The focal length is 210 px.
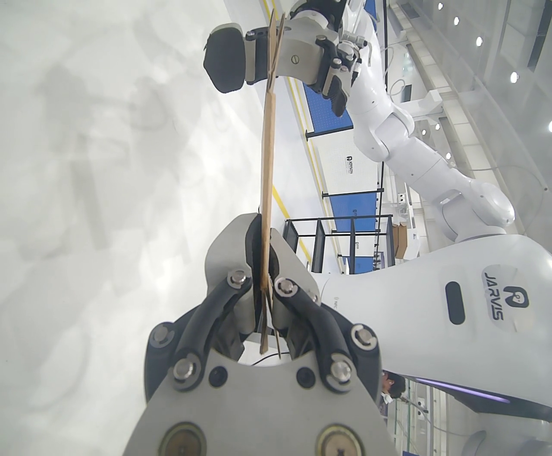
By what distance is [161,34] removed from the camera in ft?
0.906

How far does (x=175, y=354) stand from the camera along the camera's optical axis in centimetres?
6.2

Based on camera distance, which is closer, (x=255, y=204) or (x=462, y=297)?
(x=462, y=297)

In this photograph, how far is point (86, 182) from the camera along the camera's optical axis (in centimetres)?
20.3

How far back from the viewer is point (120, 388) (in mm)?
223

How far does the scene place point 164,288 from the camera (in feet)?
0.947

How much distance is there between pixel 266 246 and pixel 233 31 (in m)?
0.204

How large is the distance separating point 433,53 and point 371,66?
672.3 cm

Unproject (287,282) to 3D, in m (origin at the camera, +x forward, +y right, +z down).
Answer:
(0.088, 0.010, 0.021)

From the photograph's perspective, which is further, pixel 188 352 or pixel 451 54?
pixel 451 54

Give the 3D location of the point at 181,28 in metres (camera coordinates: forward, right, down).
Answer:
(0.309, -0.132, -0.325)

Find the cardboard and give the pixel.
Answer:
(268, 165)

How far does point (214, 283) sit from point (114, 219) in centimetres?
20.4

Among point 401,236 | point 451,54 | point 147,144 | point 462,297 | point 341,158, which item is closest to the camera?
point 147,144

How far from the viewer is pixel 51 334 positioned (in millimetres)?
170

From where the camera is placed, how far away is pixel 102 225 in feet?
0.712

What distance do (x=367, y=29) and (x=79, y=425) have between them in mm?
565

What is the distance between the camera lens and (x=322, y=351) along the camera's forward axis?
62mm
